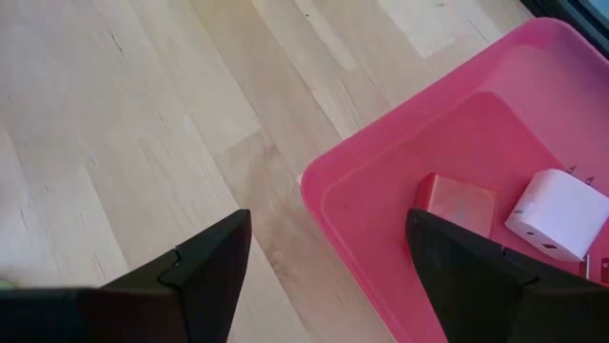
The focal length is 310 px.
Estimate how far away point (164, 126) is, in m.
0.253
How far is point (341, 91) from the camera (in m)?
0.250
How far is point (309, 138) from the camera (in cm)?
24.3
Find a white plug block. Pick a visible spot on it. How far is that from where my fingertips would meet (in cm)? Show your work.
Where the fingertips would meet: at (333, 224), depth ≈ 10.9 cm
White plug block: at (557, 218), depth ≈ 19.0 cm
Forward = object depth - fingertip depth = 19.0 - 10.9 = 8.1 cm
Right of the fingertips ≈ 14.7 cm
Down from the fingertips ≈ 1.1 cm
Distance = √(forward² + right² + down²) = √(8.1² + 14.7² + 1.1²) = 16.8 cm
